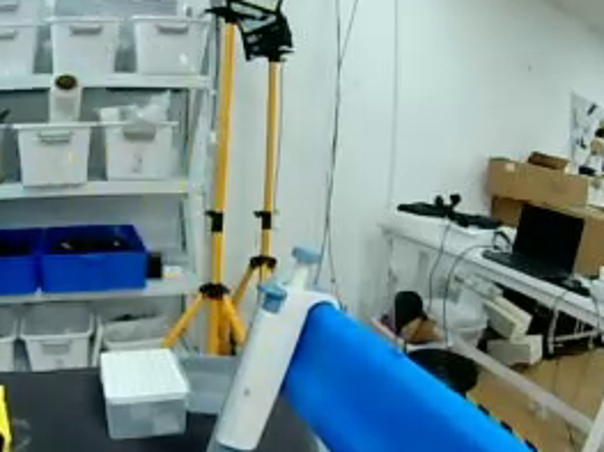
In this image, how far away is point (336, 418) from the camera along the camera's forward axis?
260 mm

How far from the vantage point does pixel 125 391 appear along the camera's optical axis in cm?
53.7

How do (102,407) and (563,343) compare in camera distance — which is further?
(563,343)

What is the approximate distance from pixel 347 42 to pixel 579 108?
2.501m

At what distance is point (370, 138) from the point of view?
283.1cm

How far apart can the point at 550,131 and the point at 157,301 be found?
330.3 cm

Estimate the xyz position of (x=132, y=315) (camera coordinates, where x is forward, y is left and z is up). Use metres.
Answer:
(2.181, 0.806, -0.422)

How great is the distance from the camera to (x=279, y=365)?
306 millimetres

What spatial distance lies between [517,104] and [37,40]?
318.7 cm

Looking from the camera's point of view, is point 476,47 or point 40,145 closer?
point 40,145

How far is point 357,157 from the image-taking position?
2.808 meters

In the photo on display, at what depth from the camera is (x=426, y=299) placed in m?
2.995

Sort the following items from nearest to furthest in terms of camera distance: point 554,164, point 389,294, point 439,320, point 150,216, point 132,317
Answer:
point 132,317
point 150,216
point 439,320
point 389,294
point 554,164

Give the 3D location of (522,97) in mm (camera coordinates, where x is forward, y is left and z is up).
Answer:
(3390, -1733, 1016)

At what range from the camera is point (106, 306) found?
83.95 inches

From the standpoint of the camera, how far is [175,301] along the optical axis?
92.18 inches

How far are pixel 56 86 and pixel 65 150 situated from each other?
244 mm
